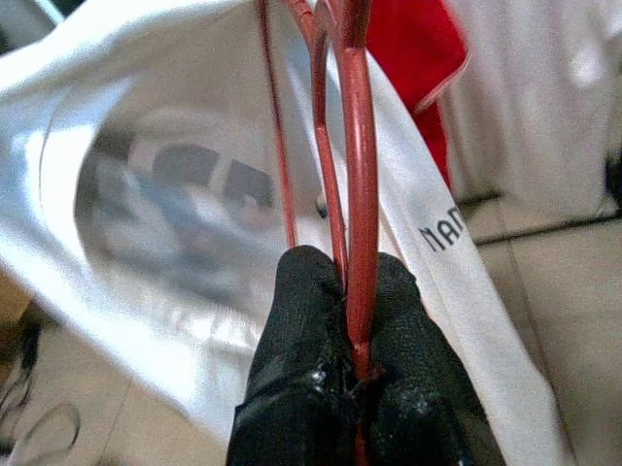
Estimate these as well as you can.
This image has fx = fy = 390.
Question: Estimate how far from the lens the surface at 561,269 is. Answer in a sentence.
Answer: The range from the camera to the surface at 561,269 is 85.6 centimeters.

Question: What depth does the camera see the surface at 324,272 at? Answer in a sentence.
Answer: In camera coordinates, the surface at 324,272 has a depth of 7.7 centimeters.

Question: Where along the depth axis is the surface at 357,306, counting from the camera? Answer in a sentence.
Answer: The picture puts the surface at 357,306 at a depth of 6.4 centimeters.

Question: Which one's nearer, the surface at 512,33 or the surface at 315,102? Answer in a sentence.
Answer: Between the surface at 512,33 and the surface at 315,102, the lens is nearest to the surface at 315,102.

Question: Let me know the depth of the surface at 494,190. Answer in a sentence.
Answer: Along the camera's viewing axis, the surface at 494,190 is 101.6 centimeters out.

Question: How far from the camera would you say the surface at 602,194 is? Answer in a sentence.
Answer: By my estimate, the surface at 602,194 is 85.4 centimeters from the camera.

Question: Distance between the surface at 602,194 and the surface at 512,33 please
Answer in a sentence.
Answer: Between the surface at 602,194 and the surface at 512,33, the distance is 45.0 centimeters.

